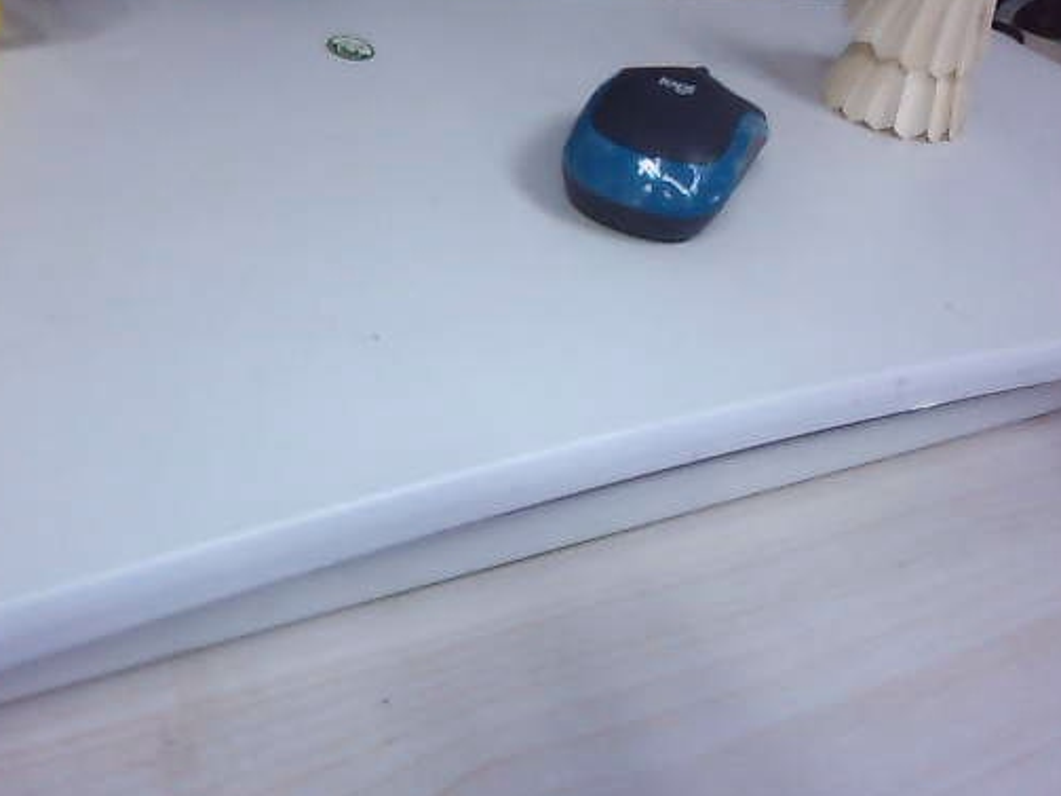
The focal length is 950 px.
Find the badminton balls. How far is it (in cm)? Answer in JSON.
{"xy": [916, 55], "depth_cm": 37.8}
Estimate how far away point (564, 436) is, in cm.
22.9
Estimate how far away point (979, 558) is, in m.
0.31
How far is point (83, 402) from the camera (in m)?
0.21
